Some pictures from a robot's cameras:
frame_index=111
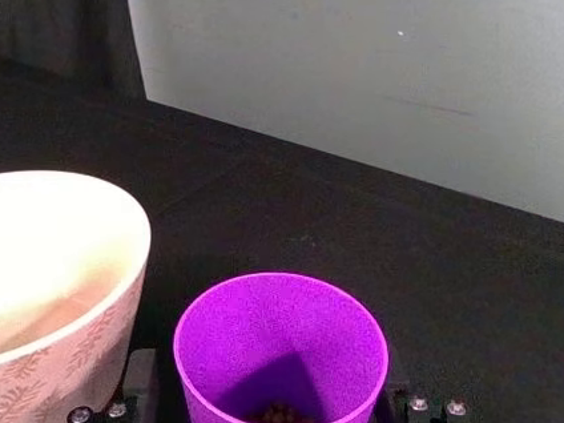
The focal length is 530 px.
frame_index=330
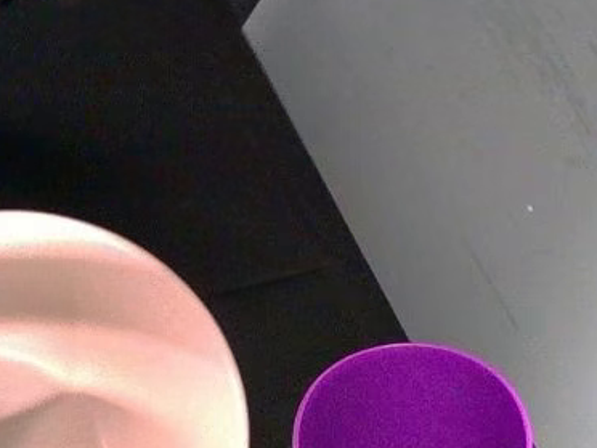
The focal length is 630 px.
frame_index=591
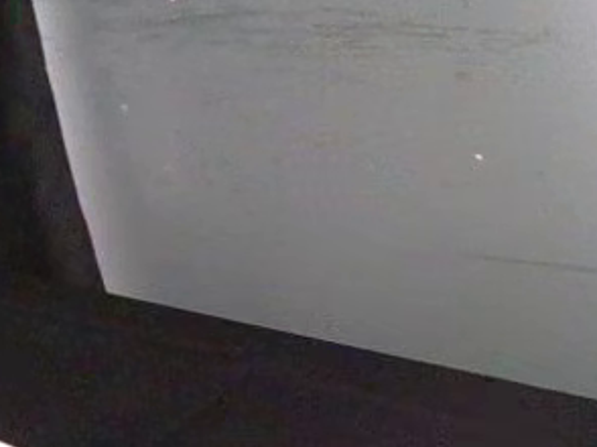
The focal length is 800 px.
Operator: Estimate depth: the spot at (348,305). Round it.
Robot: 0.80 meters.
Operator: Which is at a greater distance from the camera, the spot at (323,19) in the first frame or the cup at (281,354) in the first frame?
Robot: The spot at (323,19) in the first frame.
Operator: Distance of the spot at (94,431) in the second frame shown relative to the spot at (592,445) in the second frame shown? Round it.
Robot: 0.59 meters.
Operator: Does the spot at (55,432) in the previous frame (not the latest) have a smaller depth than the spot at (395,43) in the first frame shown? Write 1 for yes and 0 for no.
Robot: 1
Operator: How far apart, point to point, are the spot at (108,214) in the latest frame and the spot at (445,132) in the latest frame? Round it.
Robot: 0.44 meters.
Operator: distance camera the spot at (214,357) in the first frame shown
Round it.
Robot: 0.17 meters.
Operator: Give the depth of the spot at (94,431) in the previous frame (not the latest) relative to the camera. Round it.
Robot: 0.27 meters.
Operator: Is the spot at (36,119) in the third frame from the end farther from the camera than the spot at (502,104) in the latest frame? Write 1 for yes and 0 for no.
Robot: 0
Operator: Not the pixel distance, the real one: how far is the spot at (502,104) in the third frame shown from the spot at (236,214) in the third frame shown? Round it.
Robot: 0.31 meters.
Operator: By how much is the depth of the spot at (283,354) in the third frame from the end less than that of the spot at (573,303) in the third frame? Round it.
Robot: 0.51 meters.
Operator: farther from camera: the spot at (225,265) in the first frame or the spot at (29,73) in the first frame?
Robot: The spot at (29,73) in the first frame.
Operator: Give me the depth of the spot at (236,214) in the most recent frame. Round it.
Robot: 0.85 meters.
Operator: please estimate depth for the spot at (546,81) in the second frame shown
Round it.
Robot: 0.67 meters.
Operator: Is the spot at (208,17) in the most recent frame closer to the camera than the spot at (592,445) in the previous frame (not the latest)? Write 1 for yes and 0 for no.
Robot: 0
